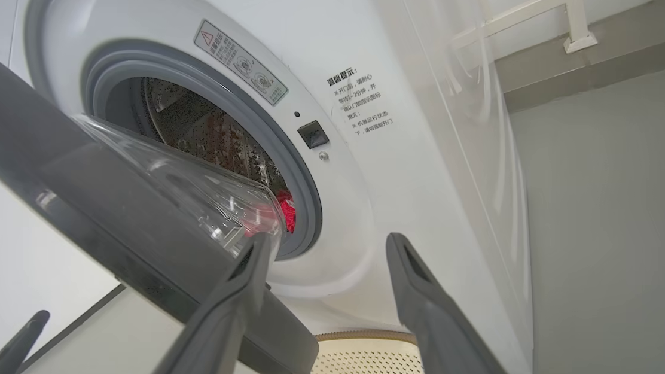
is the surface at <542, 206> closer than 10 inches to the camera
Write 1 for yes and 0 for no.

0

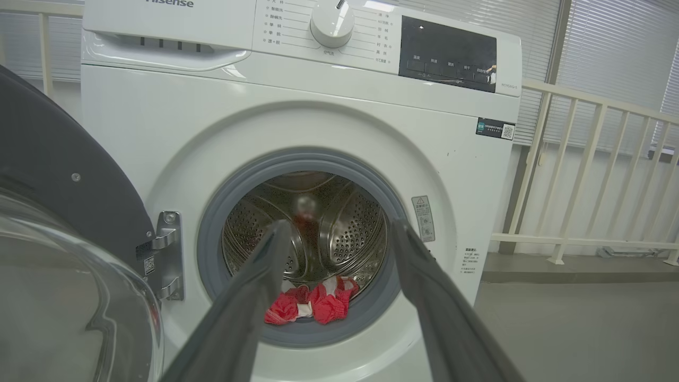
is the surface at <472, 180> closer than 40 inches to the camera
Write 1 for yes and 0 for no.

1

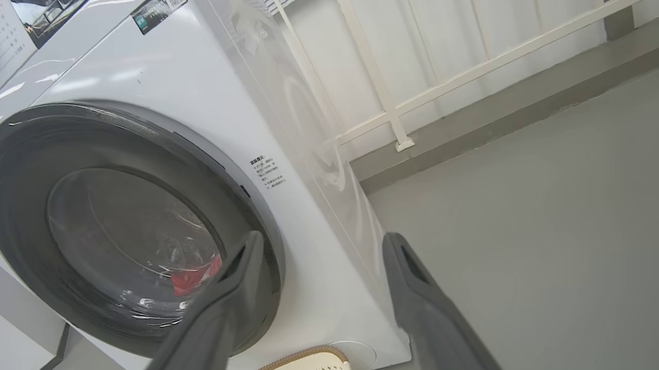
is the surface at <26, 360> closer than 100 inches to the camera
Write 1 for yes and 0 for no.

1

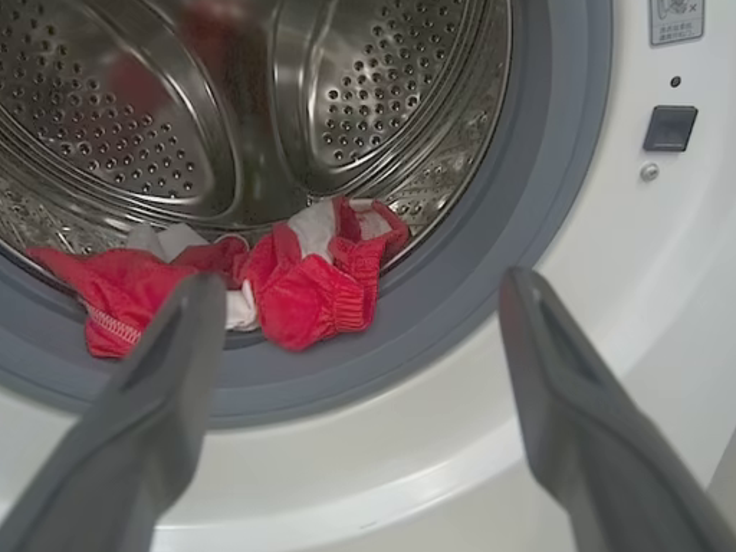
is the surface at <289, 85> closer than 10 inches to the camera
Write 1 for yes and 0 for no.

0

